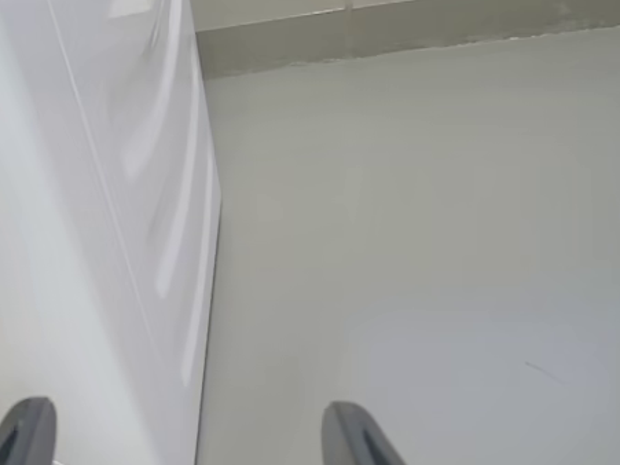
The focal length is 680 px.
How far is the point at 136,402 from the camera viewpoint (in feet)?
1.21

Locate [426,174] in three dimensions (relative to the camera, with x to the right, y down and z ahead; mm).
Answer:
(126, -62, 796)

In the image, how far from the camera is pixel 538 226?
71.8cm

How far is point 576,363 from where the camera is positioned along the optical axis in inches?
23.02

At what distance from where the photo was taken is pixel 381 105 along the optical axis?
35.97 inches

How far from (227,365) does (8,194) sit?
0.36 meters

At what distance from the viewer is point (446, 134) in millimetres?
851

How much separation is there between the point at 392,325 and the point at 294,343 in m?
0.09

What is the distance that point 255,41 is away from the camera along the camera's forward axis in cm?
98.0

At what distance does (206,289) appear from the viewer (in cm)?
62.3

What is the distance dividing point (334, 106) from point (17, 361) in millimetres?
660

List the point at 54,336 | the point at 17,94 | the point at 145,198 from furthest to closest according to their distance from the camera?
the point at 145,198
the point at 54,336
the point at 17,94

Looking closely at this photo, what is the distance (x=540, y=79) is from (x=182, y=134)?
544 mm

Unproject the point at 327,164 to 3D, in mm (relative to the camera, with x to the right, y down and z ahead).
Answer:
(20, -79, 829)

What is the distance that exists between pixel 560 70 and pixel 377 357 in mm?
514

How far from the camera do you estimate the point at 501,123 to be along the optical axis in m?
0.86

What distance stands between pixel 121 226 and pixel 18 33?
0.14 metres

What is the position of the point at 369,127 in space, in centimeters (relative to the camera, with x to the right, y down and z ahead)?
(7.0, -12.8, 88.1)

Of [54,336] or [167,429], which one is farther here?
[167,429]

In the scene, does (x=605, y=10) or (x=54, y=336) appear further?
(x=605, y=10)

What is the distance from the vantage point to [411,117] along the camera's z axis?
88.6 centimetres

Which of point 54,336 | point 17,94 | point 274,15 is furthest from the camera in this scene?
point 274,15

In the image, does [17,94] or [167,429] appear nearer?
[17,94]
